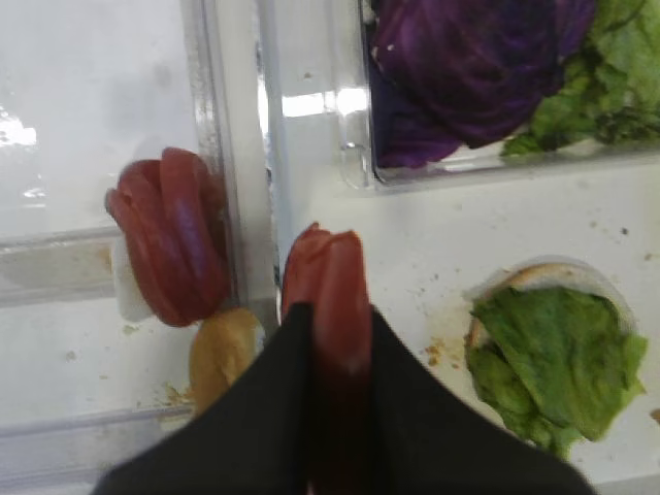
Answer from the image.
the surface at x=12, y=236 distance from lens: 26.2 centimeters
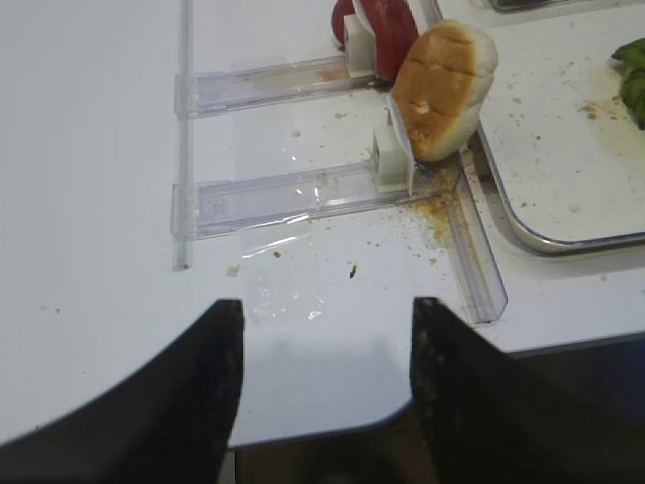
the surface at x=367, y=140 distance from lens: 34.0 centimeters
